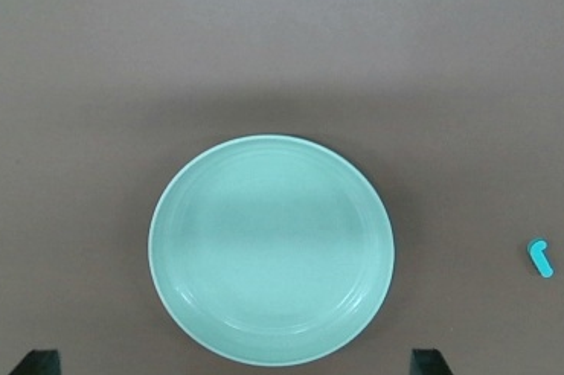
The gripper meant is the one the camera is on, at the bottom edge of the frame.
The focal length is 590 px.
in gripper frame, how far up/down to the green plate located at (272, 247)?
Down by 5.8 cm.
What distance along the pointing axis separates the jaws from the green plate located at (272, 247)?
About 32.9 cm.
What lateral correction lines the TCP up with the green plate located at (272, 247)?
Right by 0.8 cm.
